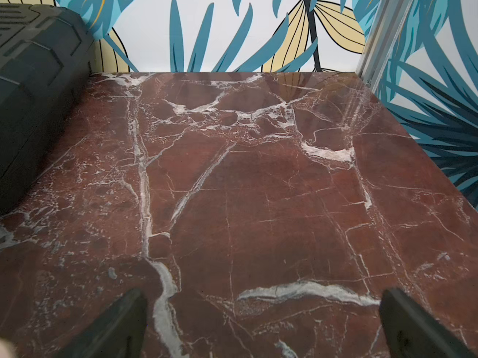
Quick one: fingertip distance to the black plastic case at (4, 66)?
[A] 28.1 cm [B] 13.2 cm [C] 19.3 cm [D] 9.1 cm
A
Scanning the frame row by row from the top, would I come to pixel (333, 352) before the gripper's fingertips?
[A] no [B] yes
A
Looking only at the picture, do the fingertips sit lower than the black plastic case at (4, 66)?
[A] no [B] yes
B
